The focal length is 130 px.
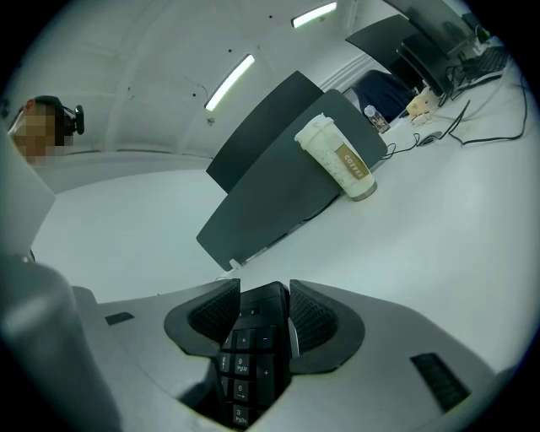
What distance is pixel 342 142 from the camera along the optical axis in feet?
0.63

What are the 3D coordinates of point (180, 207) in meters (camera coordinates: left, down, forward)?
(1.226, -0.117, 1.601)

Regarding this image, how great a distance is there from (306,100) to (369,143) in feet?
0.97

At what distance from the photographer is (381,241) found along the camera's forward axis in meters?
0.12

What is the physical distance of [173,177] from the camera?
185.8cm

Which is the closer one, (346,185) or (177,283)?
(346,185)

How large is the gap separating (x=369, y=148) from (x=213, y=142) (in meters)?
3.84

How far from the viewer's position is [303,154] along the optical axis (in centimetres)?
33.0

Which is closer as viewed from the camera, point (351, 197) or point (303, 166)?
point (351, 197)

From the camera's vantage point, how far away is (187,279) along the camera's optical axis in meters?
1.09

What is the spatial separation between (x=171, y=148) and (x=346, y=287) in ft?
11.72

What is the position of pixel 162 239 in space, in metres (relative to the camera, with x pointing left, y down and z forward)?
(1.152, 0.250, 1.154)

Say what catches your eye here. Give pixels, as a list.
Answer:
- keyboard [251, 359]

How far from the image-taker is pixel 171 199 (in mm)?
1567

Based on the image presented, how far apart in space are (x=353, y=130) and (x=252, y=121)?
37.7 centimetres

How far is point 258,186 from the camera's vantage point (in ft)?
1.30

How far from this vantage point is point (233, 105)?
2.40 meters

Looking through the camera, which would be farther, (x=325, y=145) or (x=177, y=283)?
(x=177, y=283)
